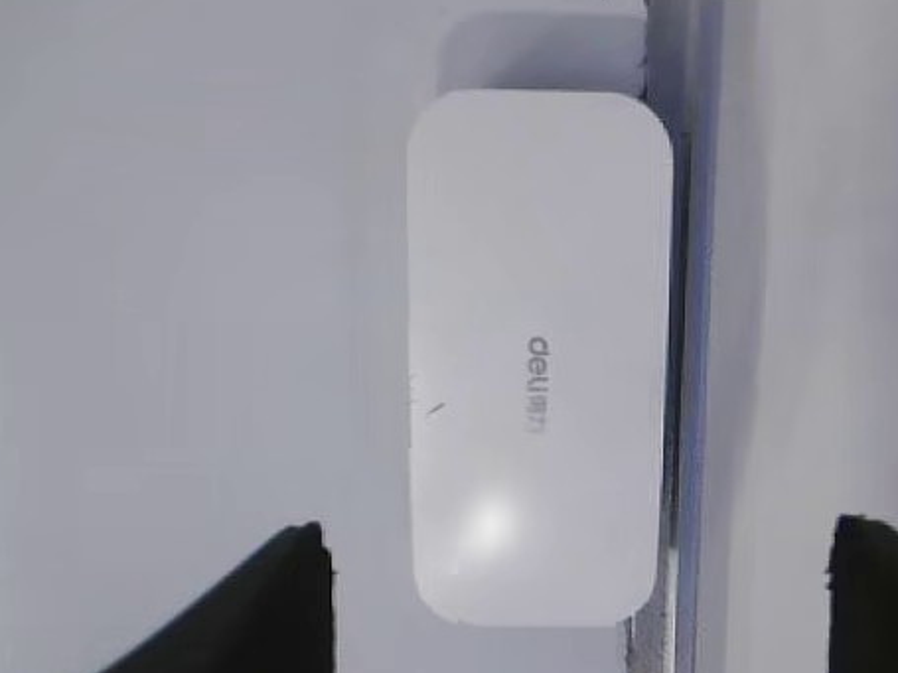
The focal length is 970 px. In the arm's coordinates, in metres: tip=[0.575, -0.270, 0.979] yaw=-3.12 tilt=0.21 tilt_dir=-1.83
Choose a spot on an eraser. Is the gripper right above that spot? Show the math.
Eraser: pixel (535, 407)
Spot straight below the gripper: (541, 373)
Gap right in the picture: about -0.002 m
Gap up in the picture: about -0.008 m
Picture right, in the arm's axes = (cos(yaw), sin(yaw)) = (cos(-3.12), sin(-3.12)) = (-1.000, -0.022)
Picture up, in the arm's axes = (-sin(yaw), cos(yaw)) = (0.022, -1.000)
Move = gap right * picture right + gap up * picture up = -0.002 * (-1.000, -0.022) + (-0.008) * (0.022, -1.000) = (0.002, 0.008) m
Target = tip + move = (0.575, -0.270) + (0.002, 0.008) = (0.577, -0.262) m
Distance to move = sqrt(0.002^2 + 0.008^2) = 0.008 m
Lined up (within 0.02 m)? 0.008 < 0.02, so yes
